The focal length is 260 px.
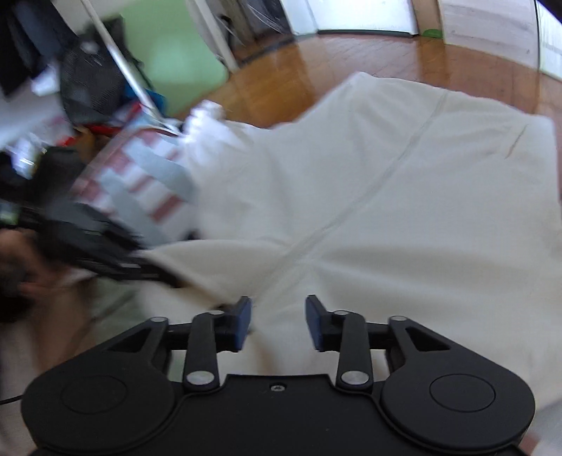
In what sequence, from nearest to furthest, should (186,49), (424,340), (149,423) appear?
(149,423)
(424,340)
(186,49)

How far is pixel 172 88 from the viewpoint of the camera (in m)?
0.924

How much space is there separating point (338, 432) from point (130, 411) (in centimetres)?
4.3

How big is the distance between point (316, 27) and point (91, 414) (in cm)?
179.6

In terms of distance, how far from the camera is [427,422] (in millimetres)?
38

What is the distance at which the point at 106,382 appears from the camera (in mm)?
49

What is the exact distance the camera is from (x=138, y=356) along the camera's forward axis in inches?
2.43

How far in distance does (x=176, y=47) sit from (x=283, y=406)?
49.58 inches

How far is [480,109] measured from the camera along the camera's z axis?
1.064 feet

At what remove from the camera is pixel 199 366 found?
6.1cm

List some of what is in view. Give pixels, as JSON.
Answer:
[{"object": "white pole", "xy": [121, 59]}, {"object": "jacket", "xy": [386, 210]}]

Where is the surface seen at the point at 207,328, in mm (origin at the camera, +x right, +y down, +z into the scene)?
(-23, 27, 83)

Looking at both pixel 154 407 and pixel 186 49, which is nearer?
pixel 154 407

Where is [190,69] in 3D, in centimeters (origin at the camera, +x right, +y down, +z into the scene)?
(-37.0, -76.9, 92.0)

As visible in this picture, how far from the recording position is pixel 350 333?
8.1cm

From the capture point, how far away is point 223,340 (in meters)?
0.086

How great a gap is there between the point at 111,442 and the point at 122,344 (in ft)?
0.136

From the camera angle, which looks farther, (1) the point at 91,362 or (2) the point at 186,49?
(2) the point at 186,49
